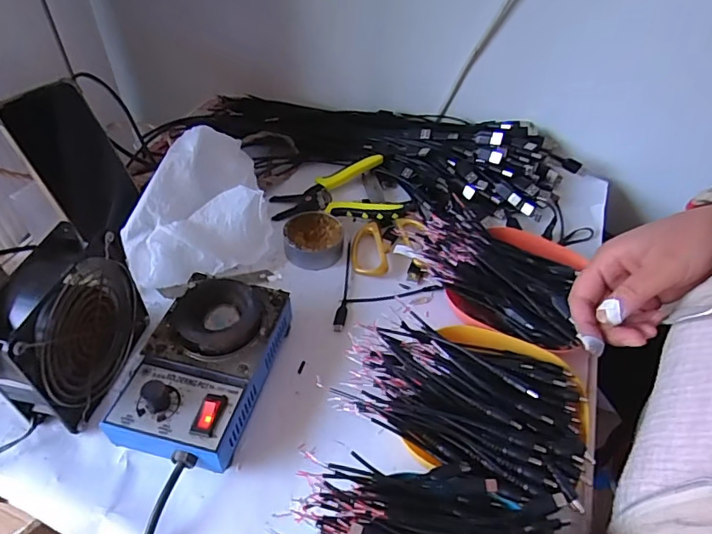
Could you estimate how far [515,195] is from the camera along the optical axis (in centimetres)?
57.8

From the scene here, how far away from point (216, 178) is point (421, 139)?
27.4cm

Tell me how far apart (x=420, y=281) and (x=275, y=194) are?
21.2 cm

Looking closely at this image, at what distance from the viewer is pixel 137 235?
46.3cm

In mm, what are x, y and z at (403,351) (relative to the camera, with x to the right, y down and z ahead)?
(38, 67, 390)

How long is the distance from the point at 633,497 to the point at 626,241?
0.18m

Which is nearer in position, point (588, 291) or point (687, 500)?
point (687, 500)

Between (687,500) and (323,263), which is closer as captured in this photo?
(687,500)

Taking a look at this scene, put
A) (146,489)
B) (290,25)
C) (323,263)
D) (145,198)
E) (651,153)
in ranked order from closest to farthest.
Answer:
(146,489)
(145,198)
(323,263)
(651,153)
(290,25)

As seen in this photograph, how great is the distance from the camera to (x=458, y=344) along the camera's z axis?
0.41m

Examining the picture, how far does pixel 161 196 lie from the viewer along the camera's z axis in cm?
46.9

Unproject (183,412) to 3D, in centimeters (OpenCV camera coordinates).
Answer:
(-12.5, 10.6, 35.5)

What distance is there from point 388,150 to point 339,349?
29.1 cm

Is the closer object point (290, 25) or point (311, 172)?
point (311, 172)

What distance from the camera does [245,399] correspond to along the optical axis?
37.0 cm

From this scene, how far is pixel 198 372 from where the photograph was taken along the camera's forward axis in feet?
1.24

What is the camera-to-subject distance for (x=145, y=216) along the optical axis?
18.33 inches

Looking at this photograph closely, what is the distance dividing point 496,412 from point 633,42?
0.47 metres

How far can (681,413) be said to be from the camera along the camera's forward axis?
0.31m

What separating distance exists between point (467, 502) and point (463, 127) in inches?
18.62

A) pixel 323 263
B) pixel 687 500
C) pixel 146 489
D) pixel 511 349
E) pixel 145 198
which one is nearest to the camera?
pixel 687 500

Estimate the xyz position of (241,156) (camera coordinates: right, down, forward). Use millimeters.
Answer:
(-125, -120, 533)

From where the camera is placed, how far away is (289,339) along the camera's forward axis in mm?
453
